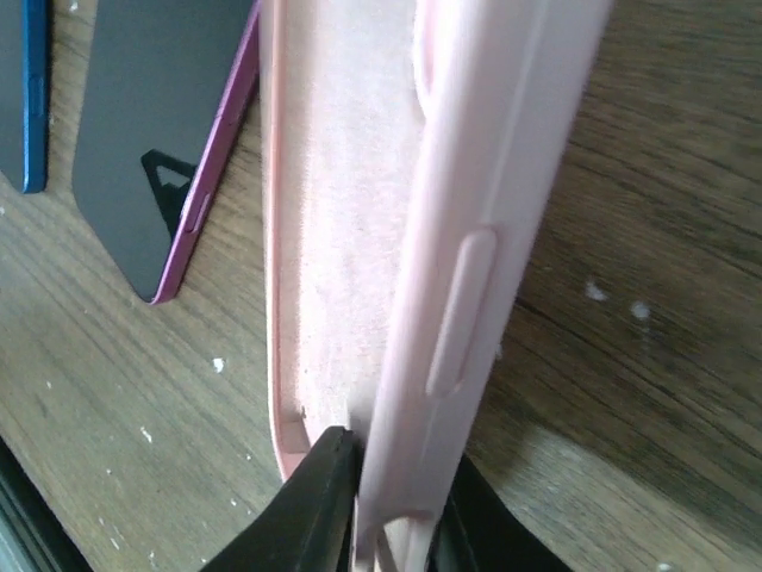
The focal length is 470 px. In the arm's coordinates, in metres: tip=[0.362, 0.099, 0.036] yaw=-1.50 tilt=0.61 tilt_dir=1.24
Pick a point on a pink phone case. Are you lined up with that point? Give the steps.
Pink phone case: pixel (233, 104)
Going straight down, the gripper lands at: (439, 408)
Gap right in the image ≈ -0.060 m
Gap up in the image ≈ 0.075 m
Image right, in the arm's axes = (cos(yaw), sin(yaw)) = (cos(-1.50), sin(-1.50)) = (0.071, -0.997)
Image up, in the arm's axes = (-sin(yaw), cos(yaw)) = (0.997, 0.071)
Move = gap right * image right + gap up * image up = -0.060 * (0.071, -0.997) + 0.075 * (0.997, 0.071) = (0.071, 0.065) m
Goal = tip + move = (0.362, 0.099) + (0.071, 0.065) = (0.433, 0.164) m
Length of the move = sqrt(0.071^2 + 0.065^2) = 0.096 m
Lined up (within 0.02 m)? 0.096 >= 0.02, so no
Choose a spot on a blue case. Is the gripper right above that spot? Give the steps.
Blue case: pixel (38, 160)
Going straight down, the gripper lands at: (439, 408)
Gap right in the image ≈ -0.203 m
Gap up in the image ≈ 0.066 m
Image right, in the arm's axes = (cos(yaw), sin(yaw)) = (cos(-1.50), sin(-1.50)) = (0.071, -0.997)
Image up, in the arm's axes = (-sin(yaw), cos(yaw)) = (0.997, 0.071)
Move = gap right * image right + gap up * image up = -0.203 * (0.071, -0.997) + 0.066 * (0.997, 0.071) = (0.051, 0.207) m
Goal = tip + move = (0.362, 0.099) + (0.051, 0.207) = (0.413, 0.306) m
Length of the move = sqrt(0.051^2 + 0.207^2) = 0.213 m
Lined up (within 0.02 m)? 0.213 >= 0.02, so no
